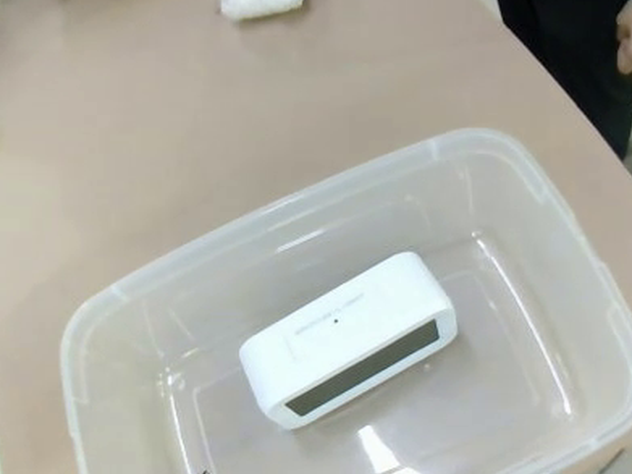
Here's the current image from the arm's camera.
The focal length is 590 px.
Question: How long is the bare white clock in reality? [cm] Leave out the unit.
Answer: 13.3

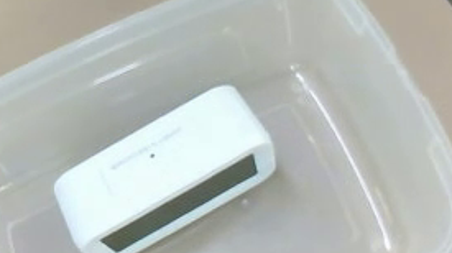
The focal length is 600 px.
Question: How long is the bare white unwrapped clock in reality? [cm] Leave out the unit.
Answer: 13.3

